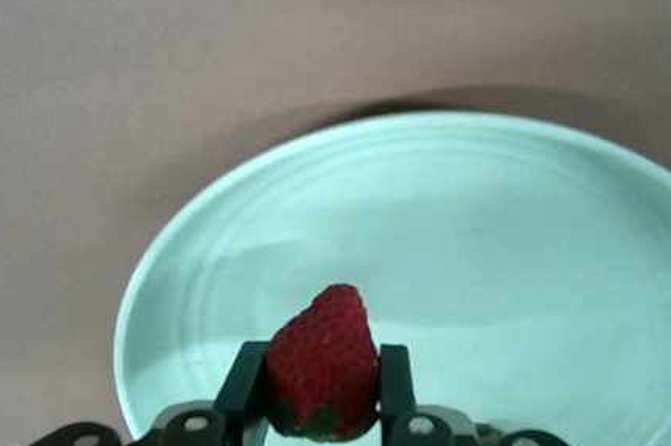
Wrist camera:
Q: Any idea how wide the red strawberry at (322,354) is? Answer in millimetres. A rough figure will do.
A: Around 26 mm.
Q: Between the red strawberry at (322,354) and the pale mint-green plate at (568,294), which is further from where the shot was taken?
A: The pale mint-green plate.
